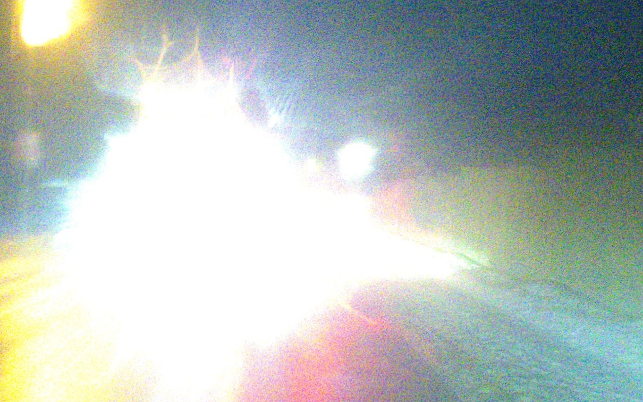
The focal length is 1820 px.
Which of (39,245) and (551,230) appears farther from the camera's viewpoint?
(39,245)

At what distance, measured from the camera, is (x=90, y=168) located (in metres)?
69.5

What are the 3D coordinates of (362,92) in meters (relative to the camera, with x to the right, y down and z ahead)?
(1.55, -4.12, 69.79)

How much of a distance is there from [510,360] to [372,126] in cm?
5299

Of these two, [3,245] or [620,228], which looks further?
[3,245]

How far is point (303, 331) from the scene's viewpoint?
2551 centimetres

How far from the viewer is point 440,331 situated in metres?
21.1

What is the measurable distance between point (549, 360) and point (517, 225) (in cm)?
1723

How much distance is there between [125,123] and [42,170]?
24726 mm

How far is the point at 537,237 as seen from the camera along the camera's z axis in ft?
103

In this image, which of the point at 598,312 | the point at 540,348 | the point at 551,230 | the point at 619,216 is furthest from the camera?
the point at 551,230

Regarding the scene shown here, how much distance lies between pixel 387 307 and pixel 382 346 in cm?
659

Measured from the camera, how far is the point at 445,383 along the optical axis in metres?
15.8

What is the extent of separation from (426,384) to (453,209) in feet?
104

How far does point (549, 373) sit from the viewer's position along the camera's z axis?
1595 centimetres

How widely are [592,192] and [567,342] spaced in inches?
254

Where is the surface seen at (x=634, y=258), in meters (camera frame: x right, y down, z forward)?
(3.80, 0.69, 22.17)

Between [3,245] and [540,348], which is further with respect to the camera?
[3,245]

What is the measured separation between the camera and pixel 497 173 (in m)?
38.2

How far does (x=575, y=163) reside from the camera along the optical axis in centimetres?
2730

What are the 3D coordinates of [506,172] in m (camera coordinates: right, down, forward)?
(3.66, -0.55, 36.17)

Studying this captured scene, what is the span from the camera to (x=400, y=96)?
6963 centimetres

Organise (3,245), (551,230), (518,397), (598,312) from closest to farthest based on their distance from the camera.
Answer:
(518,397) → (598,312) → (551,230) → (3,245)
